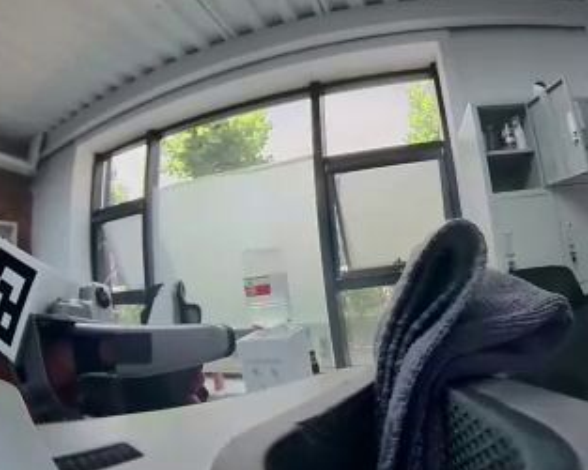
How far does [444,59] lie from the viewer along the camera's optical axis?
1568 millimetres

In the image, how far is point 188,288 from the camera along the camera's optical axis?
257.3 cm

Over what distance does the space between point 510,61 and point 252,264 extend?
2.162m

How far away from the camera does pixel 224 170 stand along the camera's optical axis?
2.517m

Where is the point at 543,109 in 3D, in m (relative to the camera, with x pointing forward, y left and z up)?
(0.867, -1.053, 0.575)

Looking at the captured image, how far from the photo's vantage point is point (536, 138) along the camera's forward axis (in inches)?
37.26

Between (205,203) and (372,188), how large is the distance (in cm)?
142.8

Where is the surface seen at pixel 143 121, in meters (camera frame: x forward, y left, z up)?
(2.673, 1.463, 1.023)

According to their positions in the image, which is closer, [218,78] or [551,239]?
[551,239]

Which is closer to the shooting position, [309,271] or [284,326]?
[284,326]

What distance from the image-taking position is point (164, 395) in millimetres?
192

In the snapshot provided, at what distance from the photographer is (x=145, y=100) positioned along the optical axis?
8.216ft

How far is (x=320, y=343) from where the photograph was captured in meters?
2.096

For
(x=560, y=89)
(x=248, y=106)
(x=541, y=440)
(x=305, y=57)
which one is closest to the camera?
(x=541, y=440)

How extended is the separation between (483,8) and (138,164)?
10.955ft

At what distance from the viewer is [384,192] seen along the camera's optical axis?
79.73 inches

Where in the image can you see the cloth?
(440, 382)

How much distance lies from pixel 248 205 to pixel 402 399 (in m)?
2.362
